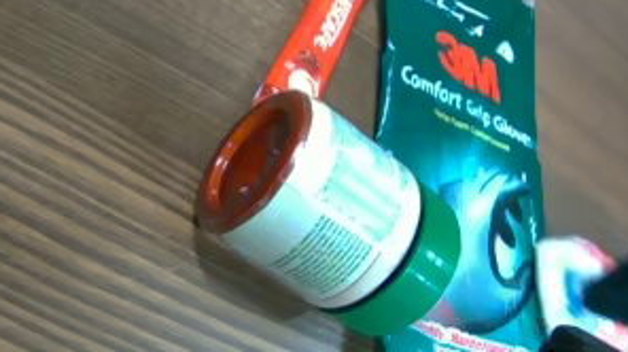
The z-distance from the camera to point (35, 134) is 237 millimetres.
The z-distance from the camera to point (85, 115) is 254 millimetres.
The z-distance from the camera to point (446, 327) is 347 millimetres.
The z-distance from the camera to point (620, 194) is 527 millimetres.
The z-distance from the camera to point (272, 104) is 257 millimetres.
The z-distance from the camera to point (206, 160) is 288 millimetres.
